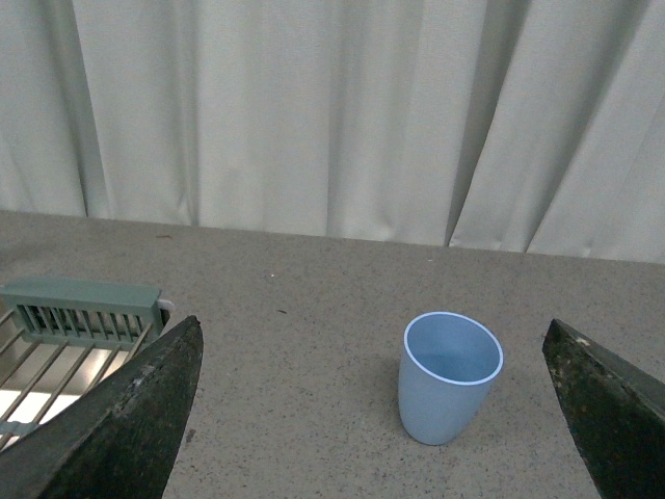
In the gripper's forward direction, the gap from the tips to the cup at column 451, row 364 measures 20.2 centimeters.
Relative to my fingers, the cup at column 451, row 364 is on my right.
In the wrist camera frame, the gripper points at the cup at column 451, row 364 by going down.
